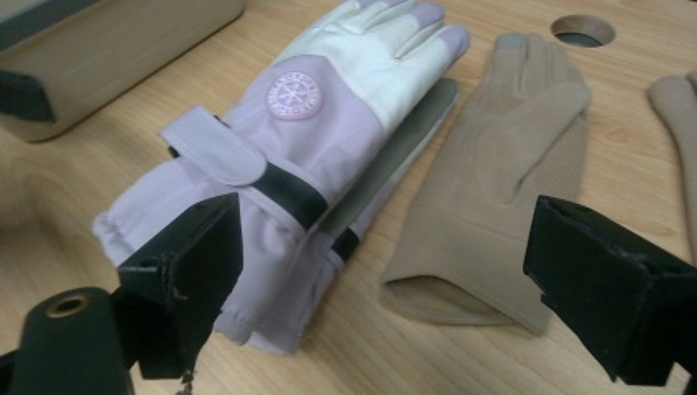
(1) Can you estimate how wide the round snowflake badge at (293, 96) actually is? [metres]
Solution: 0.028 metres.
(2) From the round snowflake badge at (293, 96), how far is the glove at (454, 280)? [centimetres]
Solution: 12.3 centimetres.
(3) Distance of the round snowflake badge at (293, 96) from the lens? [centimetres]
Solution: 18.2 centimetres.
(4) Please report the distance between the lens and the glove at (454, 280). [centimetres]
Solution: 17.7 centimetres.
